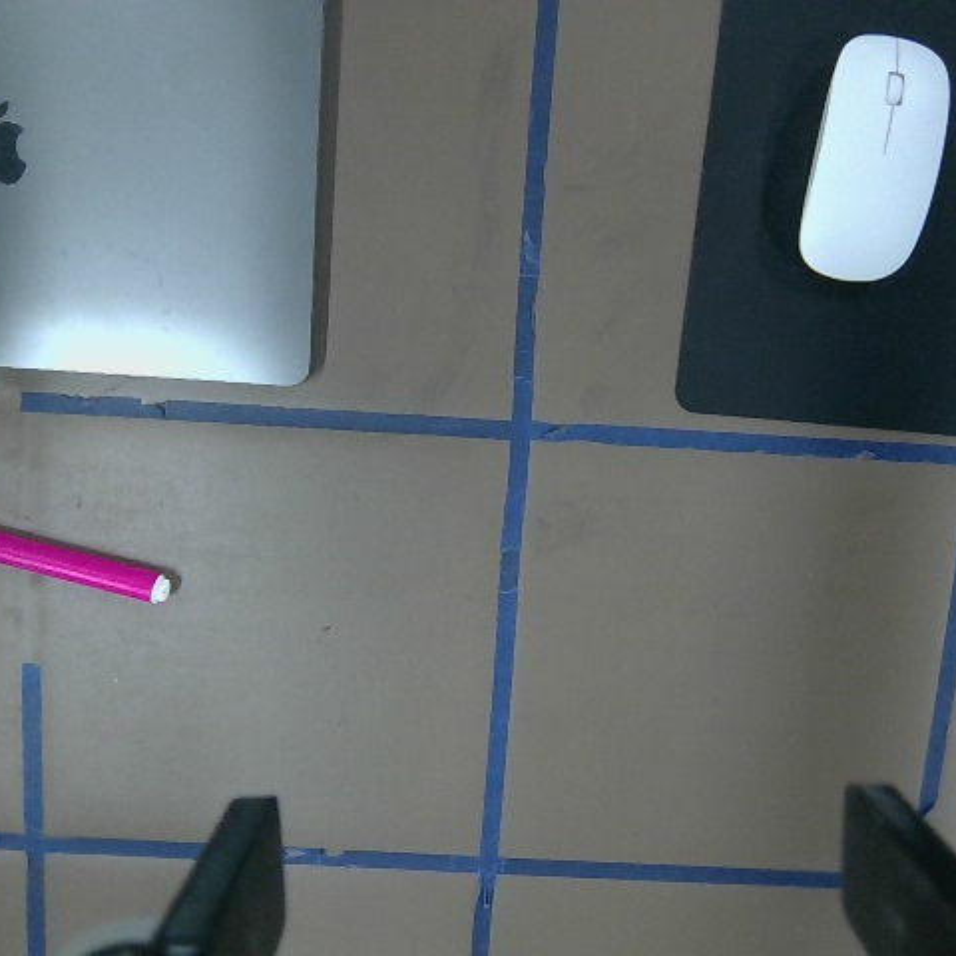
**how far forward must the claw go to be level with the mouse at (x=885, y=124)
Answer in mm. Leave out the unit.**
282

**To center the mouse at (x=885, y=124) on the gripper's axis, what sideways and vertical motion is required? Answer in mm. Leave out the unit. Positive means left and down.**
-170, -196

